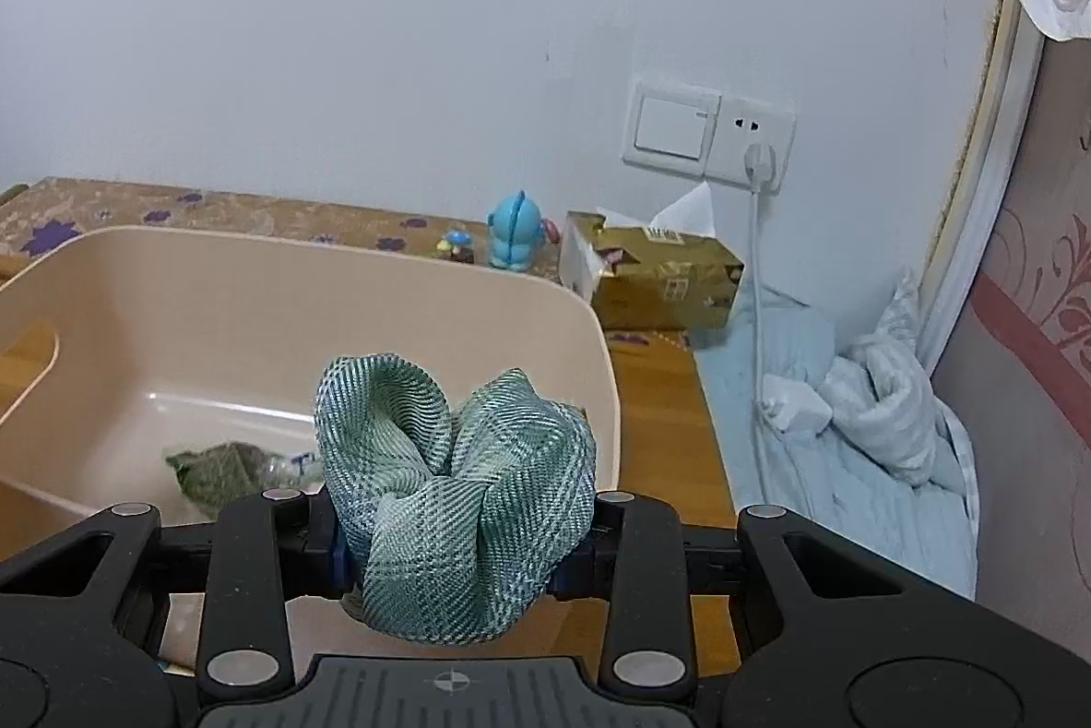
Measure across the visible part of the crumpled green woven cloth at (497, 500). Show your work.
True span ≈ 4.0 cm
Edges: (331, 500), (595, 500)
Span in pixels = 595 - 331 = 264 px
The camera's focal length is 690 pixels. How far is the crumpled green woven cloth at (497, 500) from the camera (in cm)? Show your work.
Distance = focal length * true span / span in pixels = 690 * 4.0 / 264 = 10.5 cm
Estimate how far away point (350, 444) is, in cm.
10.7
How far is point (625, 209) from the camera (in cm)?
69.8
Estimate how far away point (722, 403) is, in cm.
55.6
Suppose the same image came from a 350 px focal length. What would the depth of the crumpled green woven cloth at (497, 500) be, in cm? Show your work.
Distance = focal length * true span / span in pixels = 350 * 4.0 / 264 = 5.3 cm
